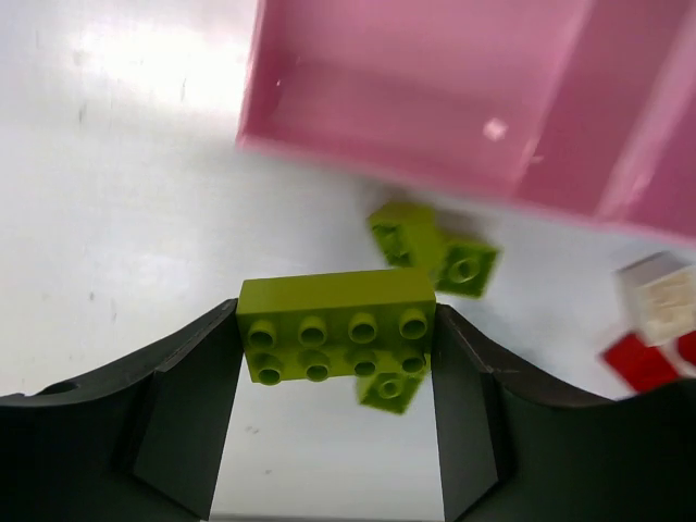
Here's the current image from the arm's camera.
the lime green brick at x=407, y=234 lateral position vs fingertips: Right by 3 centimeters.
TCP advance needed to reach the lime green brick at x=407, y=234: 6 centimeters.
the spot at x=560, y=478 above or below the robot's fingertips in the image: Below.
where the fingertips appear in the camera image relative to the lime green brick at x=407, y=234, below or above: Below.
